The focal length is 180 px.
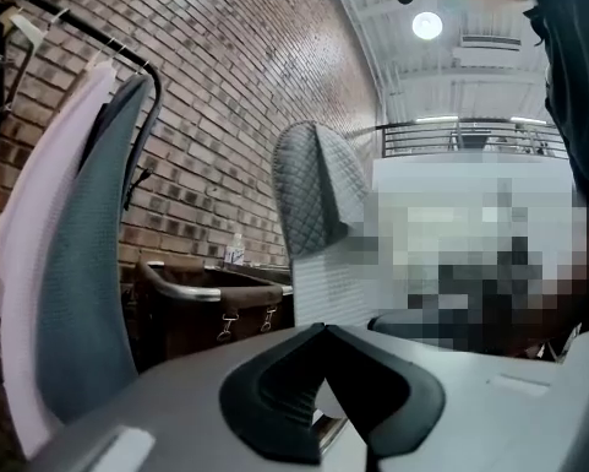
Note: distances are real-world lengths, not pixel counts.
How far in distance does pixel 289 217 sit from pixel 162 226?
639 millimetres

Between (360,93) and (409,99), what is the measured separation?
2.24 meters

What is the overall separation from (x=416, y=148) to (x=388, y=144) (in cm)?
56.7

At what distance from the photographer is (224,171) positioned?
80.0 cm

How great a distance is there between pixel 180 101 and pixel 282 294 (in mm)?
805

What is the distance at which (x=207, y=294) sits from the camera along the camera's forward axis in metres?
0.30

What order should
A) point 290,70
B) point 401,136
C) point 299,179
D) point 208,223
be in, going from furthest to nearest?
point 401,136
point 290,70
point 208,223
point 299,179

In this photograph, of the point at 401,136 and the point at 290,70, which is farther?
the point at 401,136

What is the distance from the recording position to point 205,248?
0.74 m

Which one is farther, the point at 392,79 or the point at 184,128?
the point at 392,79

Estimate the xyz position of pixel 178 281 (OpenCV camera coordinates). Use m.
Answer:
(-0.420, 0.159, 0.616)

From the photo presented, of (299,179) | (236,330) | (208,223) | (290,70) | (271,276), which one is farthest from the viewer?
(290,70)

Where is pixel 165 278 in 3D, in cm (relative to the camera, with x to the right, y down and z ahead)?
(-44.6, 14.4, 58.1)

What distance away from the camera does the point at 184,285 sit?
0.63 metres

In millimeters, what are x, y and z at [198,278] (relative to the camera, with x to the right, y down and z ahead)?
(-371, 163, 682)

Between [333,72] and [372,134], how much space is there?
5.686 feet

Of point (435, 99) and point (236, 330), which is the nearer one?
point (236, 330)

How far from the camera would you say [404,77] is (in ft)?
10.36

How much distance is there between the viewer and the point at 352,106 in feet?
6.88

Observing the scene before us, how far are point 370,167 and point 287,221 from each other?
3.20m

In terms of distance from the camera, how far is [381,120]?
3.45 meters

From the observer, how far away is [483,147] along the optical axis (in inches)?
81.30

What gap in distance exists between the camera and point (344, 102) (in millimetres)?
1906
